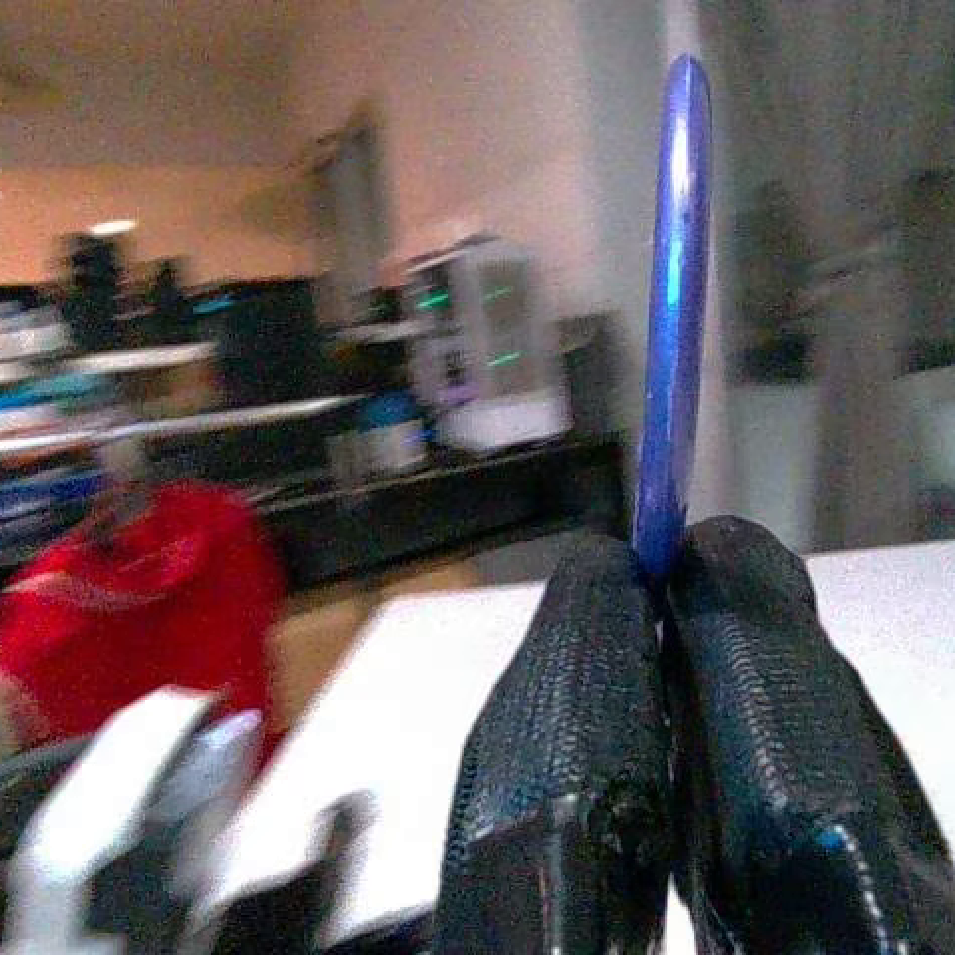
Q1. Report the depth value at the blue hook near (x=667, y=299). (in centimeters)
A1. 7.8 cm.

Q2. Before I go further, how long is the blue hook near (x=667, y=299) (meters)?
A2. It measures roughly 0.056 m.

